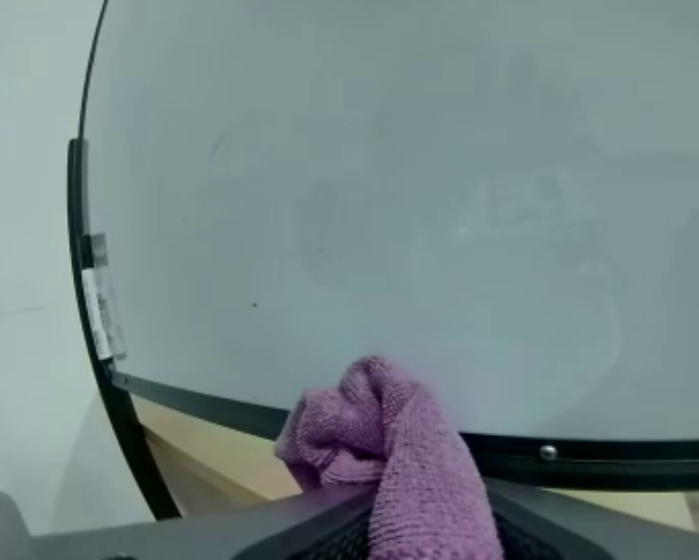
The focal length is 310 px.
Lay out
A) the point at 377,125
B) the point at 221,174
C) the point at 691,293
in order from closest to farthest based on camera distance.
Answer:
the point at 691,293
the point at 377,125
the point at 221,174

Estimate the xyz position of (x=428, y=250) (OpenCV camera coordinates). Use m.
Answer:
(0.029, -0.012, 0.113)

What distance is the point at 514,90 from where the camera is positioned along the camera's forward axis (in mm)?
98

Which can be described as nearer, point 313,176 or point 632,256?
point 632,256

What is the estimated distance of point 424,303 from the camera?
11.4 cm

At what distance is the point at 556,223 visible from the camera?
90mm

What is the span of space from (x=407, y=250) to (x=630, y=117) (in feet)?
0.320

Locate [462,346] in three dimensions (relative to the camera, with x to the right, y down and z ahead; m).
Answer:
(0.041, 0.024, 0.106)

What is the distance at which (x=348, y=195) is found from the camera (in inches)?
4.94

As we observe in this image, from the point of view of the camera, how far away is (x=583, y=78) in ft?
0.274

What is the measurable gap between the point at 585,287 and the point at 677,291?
3.5 centimetres

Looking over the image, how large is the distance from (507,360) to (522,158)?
74 mm

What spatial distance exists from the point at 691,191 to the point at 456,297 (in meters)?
0.095

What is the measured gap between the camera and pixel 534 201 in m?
0.094

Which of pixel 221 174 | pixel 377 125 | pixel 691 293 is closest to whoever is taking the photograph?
pixel 691 293

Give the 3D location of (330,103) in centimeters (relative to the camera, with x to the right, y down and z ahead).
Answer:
(-1.1, -7.6, 13.0)

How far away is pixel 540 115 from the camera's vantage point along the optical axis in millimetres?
93

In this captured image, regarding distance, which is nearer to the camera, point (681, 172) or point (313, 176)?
point (681, 172)

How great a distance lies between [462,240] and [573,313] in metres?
0.048

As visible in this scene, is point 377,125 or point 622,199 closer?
point 622,199

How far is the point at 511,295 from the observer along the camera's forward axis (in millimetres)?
98

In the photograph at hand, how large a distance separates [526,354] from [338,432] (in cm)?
7.3

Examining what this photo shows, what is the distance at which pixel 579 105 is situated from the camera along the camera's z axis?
86mm
